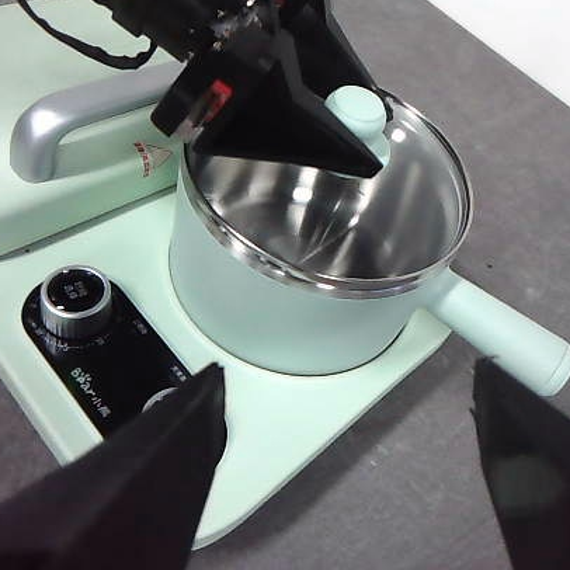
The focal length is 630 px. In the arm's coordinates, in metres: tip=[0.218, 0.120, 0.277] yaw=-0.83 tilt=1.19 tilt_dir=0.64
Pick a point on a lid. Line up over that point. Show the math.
Lid: at (414, 184)
Going straight down, the gripper lands: below the picture
Error right in the picture ≈ 0.070 m
Error up in the picture ≈ 0.218 m
Picture right, in the arm's axes = (cos(yaw), sin(yaw)) = (cos(-0.83), sin(-0.83)) = (0.675, -0.738)
Picture up, in the arm's axes = (-sin(yaw), cos(yaw)) = (0.738, 0.675)
Move = error right × picture right + error up × picture up = 0.070 × (0.675, -0.738) + 0.218 × (0.738, 0.675) = (0.208, 0.095) m
Goal = tip + move = (0.218, 0.120) + (0.208, 0.095) = (0.426, 0.215) m
Distance to move = √(0.208² + 0.095²) = 0.229 m
Lined up already (within 0.02 m)? 0.229 ≥ 0.02, so no
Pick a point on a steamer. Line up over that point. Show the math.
Steamer: at (296, 309)
Going straight down, the gripper lands: below the picture
Error right in the picture ≈ 0.009 m
Error up in the picture ≈ 0.123 m
Picture right, in the arm's axes = (cos(yaw), sin(yaw)) = (cos(-0.83), sin(-0.83)) = (0.675, -0.738)
Picture up, in the arm's axes = (-sin(yaw), cos(yaw)) = (0.738, 0.675)
Move = error right × picture right + error up × picture up = 0.009 × (0.675, -0.738) + 0.123 × (0.738, 0.675) = (0.097, 0.076) m
Goal = tip + move = (0.218, 0.120) + (0.097, 0.076) = (0.315, 0.196) m
Distance to move = √(0.097² + 0.076²) = 0.123 m
Lined up already (within 0.02 m)? 0.123 ≥ 0.02, so no
